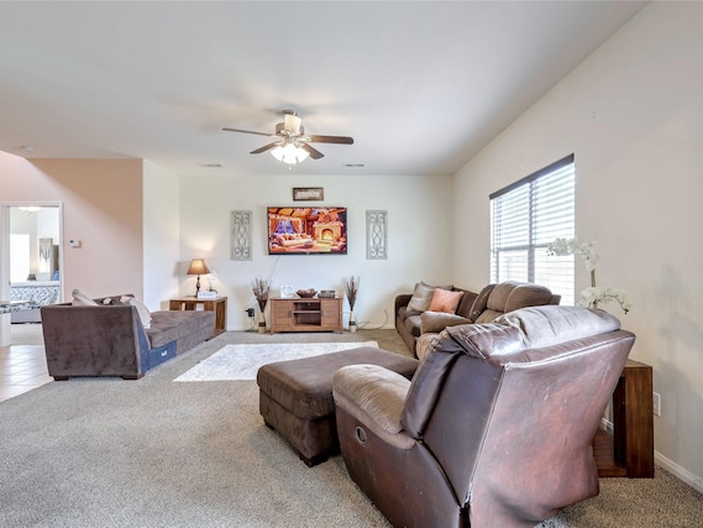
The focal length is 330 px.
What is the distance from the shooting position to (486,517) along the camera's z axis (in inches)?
43.6

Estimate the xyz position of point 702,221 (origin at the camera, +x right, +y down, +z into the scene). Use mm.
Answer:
(1672, -200, 1517)

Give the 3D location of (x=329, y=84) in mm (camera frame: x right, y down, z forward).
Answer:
(-174, -1437, 2653)

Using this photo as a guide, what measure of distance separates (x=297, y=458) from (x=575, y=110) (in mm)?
3064

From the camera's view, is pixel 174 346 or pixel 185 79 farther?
pixel 174 346

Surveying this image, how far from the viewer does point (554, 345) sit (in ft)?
3.48

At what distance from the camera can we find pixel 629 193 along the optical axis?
6.37ft

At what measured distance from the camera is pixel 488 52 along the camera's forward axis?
7.19 feet

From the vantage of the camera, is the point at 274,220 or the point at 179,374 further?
the point at 274,220

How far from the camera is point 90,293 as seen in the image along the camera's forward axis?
4.71 metres

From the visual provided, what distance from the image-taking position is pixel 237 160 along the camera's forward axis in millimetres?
4692

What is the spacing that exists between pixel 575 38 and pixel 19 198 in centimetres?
655

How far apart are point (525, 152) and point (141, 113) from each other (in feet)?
12.2

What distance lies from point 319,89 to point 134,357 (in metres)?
3.02

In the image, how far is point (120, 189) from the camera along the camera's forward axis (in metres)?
4.69

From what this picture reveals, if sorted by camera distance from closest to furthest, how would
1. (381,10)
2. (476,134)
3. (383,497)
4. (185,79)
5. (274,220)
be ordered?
(383,497), (381,10), (185,79), (476,134), (274,220)

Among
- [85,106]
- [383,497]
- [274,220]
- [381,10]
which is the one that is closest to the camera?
[383,497]

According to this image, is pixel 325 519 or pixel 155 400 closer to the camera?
pixel 325 519

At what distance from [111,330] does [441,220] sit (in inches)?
185

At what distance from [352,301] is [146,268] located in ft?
9.91

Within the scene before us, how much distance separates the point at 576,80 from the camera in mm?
2385

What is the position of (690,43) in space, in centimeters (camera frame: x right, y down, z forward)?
(166, -108, 156)

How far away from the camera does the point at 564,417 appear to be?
1.19 metres
